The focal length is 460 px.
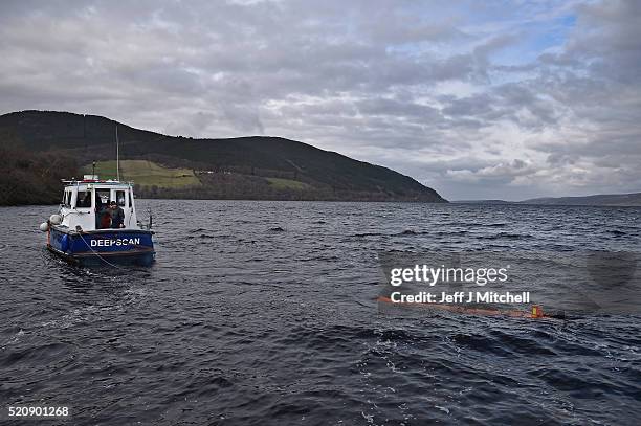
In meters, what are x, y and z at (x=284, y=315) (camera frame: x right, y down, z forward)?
(-1.17, 3.32, 14.91)

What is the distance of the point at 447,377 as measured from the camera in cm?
1012

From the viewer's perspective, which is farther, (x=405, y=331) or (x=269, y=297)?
(x=269, y=297)

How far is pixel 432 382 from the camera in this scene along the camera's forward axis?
986 centimetres

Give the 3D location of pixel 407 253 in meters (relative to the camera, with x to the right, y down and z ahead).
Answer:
(6.13, 2.86, 32.28)

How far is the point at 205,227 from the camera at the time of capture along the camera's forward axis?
2115 inches

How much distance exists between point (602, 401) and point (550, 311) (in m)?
7.55

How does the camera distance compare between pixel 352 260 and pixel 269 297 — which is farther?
pixel 352 260

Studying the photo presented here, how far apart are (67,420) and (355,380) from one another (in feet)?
17.9

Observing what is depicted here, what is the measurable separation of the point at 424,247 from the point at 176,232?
961 inches

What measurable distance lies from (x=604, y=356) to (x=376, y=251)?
71.4 feet

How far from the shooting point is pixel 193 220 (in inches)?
2630

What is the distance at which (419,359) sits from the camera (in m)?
11.1

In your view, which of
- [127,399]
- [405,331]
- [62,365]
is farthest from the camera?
[405,331]

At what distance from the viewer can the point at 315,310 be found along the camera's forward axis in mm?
15664

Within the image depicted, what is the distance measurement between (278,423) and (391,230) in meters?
47.7

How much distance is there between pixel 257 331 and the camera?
1318 cm

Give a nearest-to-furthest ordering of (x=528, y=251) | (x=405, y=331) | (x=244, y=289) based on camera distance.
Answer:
(x=405, y=331), (x=244, y=289), (x=528, y=251)

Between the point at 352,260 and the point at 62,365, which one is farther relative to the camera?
the point at 352,260

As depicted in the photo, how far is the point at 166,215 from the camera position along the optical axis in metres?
78.5

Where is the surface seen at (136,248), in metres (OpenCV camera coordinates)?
(-9.54, 1.85, 23.91)

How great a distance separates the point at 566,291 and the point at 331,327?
1183 cm

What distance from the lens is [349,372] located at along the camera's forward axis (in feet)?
33.9
